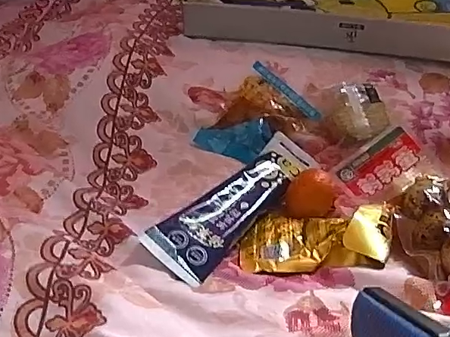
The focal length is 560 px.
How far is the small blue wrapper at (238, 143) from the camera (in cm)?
44.1
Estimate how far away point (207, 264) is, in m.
0.328
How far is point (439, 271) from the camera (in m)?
0.299
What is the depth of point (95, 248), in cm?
33.7
